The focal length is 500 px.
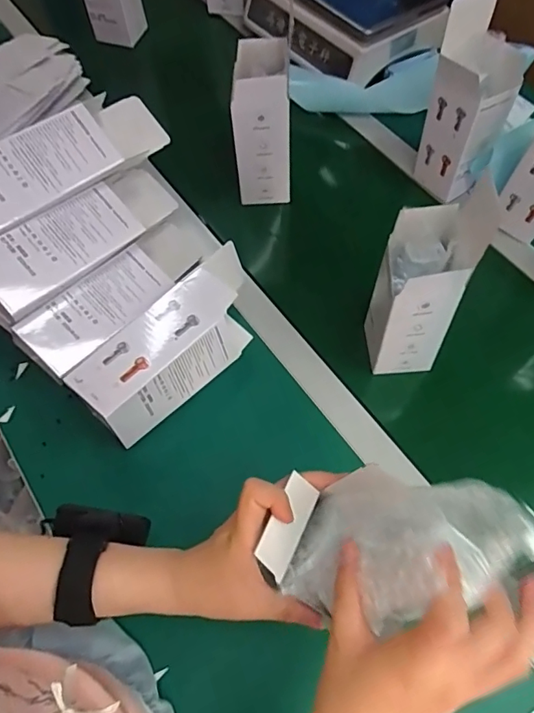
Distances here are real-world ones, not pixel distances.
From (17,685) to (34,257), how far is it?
0.37 metres

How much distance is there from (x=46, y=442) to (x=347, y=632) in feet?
1.37

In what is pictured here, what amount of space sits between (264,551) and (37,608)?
0.529 feet

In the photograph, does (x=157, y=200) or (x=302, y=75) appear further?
(x=302, y=75)

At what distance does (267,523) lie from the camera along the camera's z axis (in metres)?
0.33

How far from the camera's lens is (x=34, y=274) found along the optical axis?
1.694ft

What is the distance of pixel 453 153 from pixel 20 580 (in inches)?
25.86

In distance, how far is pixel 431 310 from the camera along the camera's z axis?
0.48m

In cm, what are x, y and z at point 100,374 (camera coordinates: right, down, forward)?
(-16.6, 1.7, 52.4)

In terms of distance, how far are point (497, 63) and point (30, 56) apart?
0.70 m

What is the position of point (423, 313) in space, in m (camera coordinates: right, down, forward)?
(0.155, -0.042, 0.484)

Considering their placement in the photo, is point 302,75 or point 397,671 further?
point 302,75

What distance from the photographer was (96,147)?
52.6 centimetres

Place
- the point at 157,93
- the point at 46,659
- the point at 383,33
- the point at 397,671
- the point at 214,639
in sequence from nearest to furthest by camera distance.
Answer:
the point at 397,671
the point at 46,659
the point at 214,639
the point at 383,33
the point at 157,93

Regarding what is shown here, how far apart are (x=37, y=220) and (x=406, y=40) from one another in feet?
2.12

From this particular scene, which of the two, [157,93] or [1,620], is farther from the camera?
[157,93]

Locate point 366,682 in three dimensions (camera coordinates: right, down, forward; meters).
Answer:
(0.051, 0.164, 0.254)

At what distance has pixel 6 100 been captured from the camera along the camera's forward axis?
76.1 centimetres

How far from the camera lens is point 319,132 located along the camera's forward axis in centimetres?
85.1

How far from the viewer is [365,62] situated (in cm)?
76.9

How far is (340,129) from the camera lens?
83.8 cm

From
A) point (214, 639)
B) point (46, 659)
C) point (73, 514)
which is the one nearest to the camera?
point (46, 659)

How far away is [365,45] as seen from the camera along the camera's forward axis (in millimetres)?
754
